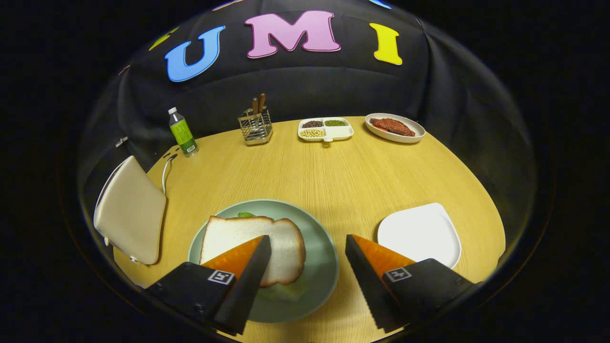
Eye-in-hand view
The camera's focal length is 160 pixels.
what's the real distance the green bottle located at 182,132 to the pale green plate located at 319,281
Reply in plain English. The real-world distance between the green bottle located at 182,132 and the pale green plate located at 319,281 is approximately 0.581m.
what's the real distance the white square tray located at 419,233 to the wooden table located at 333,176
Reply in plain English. The real-world distance between the white square tray located at 419,233 and the wooden table located at 333,176 is approximately 0.193m.
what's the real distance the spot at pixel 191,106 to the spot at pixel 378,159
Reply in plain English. The real-world distance between the spot at pixel 191,106 and the spot at pixel 378,159 is approximately 0.740m.
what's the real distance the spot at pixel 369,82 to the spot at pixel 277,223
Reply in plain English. The real-world distance between the spot at pixel 369,82 and the spot at pixel 277,223 is approximately 0.637m.
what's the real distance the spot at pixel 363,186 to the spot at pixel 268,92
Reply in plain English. The real-world distance between the spot at pixel 363,186 and the spot at pixel 268,92 is approximately 0.505m.
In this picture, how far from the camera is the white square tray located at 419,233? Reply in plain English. From the look of it, the white square tray located at 419,233 is 0.174m from the camera.
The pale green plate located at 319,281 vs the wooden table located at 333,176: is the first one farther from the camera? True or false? false
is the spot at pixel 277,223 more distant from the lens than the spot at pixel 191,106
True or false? false
